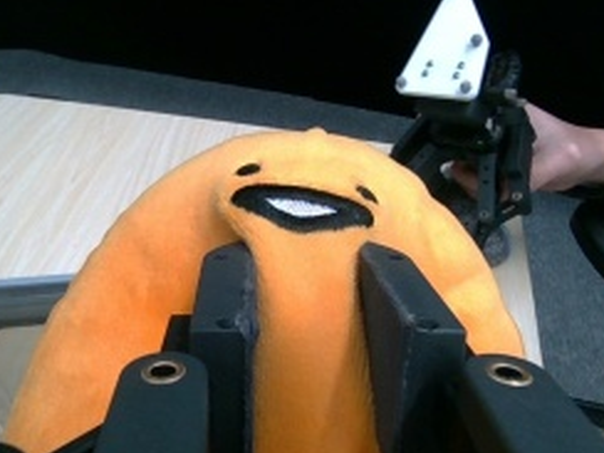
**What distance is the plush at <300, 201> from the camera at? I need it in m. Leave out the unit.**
0.122

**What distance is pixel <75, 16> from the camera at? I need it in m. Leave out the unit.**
1.364

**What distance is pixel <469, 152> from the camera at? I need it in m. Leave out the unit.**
0.388

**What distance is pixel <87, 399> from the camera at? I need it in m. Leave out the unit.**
0.099

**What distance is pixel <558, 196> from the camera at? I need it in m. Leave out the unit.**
1.549

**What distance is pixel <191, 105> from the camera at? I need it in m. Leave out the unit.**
1.584

